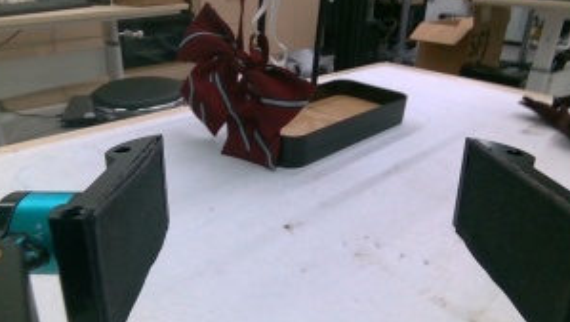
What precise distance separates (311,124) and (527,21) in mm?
3368

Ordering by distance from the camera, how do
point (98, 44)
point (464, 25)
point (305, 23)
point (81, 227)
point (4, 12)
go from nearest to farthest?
1. point (81, 227)
2. point (4, 12)
3. point (98, 44)
4. point (464, 25)
5. point (305, 23)

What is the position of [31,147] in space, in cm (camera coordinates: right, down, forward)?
(-23.6, -1.2, 37.6)

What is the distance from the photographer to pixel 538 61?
1884mm

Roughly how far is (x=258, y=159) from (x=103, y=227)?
0.295m

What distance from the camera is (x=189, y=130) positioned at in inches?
16.93

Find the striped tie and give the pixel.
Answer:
(243, 100)

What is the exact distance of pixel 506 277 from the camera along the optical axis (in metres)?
0.087

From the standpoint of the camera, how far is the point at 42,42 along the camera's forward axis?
74.65 inches

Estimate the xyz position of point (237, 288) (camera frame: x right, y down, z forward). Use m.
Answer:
(-0.026, 0.070, 0.229)

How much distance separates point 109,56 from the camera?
1.899 metres

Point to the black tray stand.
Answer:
(344,117)

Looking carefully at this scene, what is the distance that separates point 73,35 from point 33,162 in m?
1.862

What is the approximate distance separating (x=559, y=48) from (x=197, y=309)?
244.9 cm

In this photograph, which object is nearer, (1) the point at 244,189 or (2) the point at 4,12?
(1) the point at 244,189

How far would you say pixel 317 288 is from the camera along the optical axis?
0.762 feet

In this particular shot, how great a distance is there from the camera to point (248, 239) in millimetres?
269

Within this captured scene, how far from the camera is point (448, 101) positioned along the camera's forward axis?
0.563 m

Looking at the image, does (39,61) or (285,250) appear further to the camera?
(39,61)
